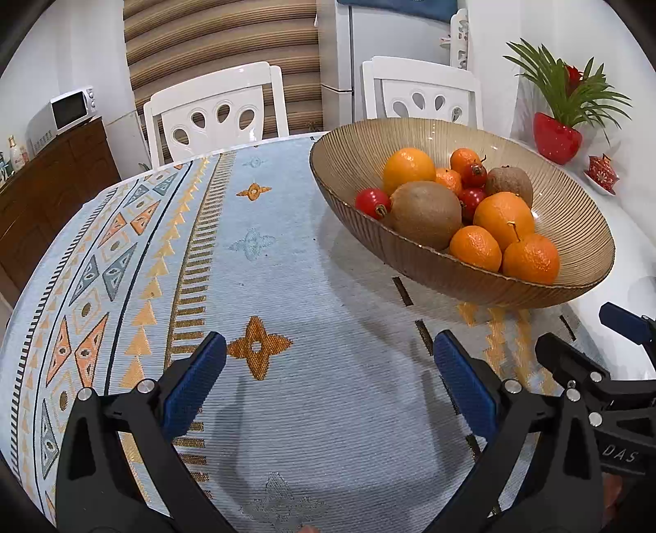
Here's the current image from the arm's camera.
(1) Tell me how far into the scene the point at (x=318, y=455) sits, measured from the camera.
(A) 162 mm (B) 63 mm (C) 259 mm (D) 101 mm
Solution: D
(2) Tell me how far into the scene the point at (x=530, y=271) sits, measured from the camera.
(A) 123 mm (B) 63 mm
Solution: A
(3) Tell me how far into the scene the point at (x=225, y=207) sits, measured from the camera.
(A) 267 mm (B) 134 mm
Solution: A
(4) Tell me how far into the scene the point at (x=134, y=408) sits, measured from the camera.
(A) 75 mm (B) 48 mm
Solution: B
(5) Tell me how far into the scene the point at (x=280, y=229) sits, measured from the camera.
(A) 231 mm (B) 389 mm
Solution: A
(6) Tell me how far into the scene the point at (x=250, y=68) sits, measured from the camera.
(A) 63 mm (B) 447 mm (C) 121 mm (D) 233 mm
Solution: B
